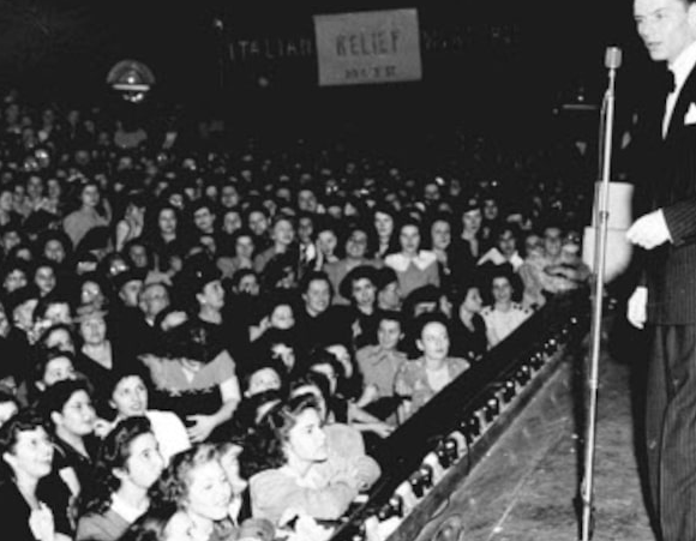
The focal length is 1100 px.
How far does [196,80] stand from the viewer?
1747 cm

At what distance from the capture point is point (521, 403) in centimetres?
482

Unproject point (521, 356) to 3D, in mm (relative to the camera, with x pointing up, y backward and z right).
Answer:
(-378, -4809, 759)

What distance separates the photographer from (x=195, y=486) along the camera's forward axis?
342cm

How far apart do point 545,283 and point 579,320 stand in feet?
7.64

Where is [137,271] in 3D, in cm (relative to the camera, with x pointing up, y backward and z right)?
(-1, -693, -131)

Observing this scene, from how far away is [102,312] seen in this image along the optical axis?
632 cm

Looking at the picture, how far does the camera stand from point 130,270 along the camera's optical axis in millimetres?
6972

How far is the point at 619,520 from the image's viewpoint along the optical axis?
3.35m

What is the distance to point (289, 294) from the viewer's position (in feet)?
22.2

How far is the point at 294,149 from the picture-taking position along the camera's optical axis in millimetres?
16561

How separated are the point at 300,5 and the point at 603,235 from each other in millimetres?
15274

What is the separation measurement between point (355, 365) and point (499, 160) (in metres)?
10.6

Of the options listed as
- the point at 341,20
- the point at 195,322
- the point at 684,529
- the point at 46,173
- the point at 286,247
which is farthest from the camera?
the point at 341,20

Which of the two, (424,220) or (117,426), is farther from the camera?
(424,220)

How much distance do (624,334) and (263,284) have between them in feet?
8.87

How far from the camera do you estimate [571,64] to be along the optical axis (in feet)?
54.3

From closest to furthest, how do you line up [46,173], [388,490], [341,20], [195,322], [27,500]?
[388,490]
[27,500]
[195,322]
[46,173]
[341,20]

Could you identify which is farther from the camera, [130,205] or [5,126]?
[5,126]

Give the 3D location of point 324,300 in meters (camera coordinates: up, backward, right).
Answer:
(-0.19, -6.92, -0.15)

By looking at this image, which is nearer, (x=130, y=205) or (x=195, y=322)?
(x=195, y=322)

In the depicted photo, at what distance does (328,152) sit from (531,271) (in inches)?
313

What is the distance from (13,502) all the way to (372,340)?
3.06 m
